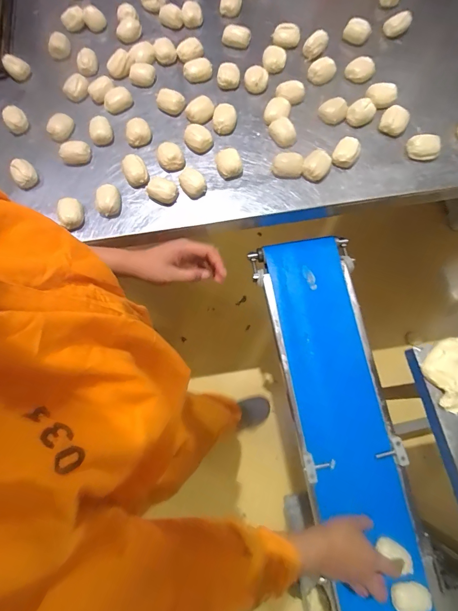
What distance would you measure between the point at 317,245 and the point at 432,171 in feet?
0.848

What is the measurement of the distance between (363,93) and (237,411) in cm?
102.2

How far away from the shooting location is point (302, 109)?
71.4 centimetres

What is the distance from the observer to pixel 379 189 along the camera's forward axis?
0.660 meters

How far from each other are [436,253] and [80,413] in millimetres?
1835

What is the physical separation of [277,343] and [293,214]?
0.849ft

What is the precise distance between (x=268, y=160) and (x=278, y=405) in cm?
102.0

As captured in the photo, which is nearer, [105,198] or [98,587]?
[98,587]

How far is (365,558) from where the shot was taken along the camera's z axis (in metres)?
0.456

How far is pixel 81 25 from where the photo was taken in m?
0.814

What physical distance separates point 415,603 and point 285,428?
82.7 cm

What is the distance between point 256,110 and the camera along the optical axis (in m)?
0.702

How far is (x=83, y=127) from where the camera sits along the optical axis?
747 millimetres

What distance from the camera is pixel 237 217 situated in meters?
0.646

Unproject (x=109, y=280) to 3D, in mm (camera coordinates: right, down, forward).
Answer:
(-123, -26, 344)

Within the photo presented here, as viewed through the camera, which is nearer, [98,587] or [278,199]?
[98,587]

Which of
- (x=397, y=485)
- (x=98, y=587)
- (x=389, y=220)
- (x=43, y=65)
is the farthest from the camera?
(x=389, y=220)

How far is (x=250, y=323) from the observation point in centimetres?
148.1

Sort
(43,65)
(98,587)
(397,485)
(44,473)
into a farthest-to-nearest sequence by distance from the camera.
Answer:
1. (43,65)
2. (397,485)
3. (98,587)
4. (44,473)

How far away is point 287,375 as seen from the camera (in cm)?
65.9

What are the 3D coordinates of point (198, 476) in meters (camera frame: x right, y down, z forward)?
(-0.086, 0.484, 0.948)

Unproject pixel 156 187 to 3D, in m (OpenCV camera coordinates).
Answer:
(-0.138, -0.224, 0.634)

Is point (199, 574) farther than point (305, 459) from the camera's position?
No
